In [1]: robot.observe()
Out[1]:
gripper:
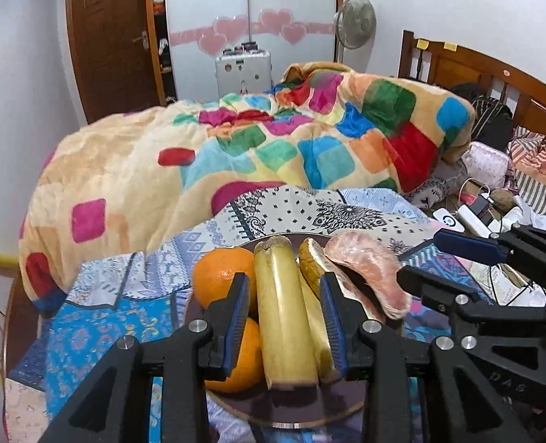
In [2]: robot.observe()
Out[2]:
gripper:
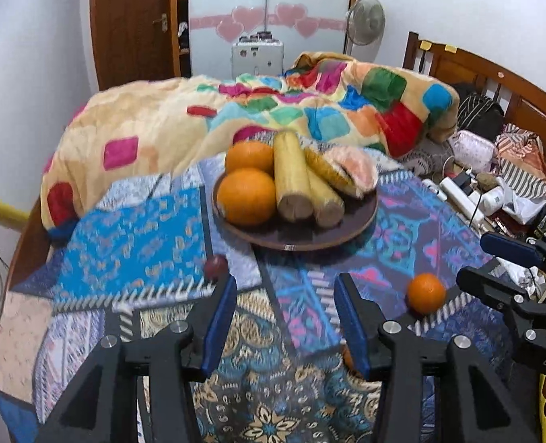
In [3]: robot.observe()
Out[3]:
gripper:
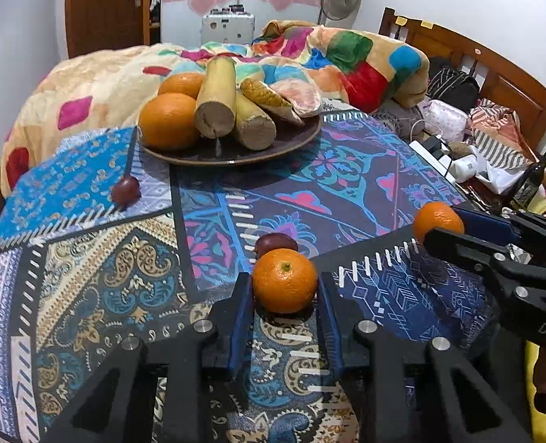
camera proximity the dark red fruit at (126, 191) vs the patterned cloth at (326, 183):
the dark red fruit
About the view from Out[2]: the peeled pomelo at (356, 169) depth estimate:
11.1 inches
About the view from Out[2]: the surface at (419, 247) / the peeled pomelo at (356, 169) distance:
4.7 inches
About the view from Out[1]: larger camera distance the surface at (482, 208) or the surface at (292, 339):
the surface at (482, 208)
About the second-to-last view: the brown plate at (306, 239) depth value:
9.4 inches
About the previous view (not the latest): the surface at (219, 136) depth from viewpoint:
18.2 inches
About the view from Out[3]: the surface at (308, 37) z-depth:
26.4 inches
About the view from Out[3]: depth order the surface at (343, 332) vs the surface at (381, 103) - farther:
the surface at (381, 103)
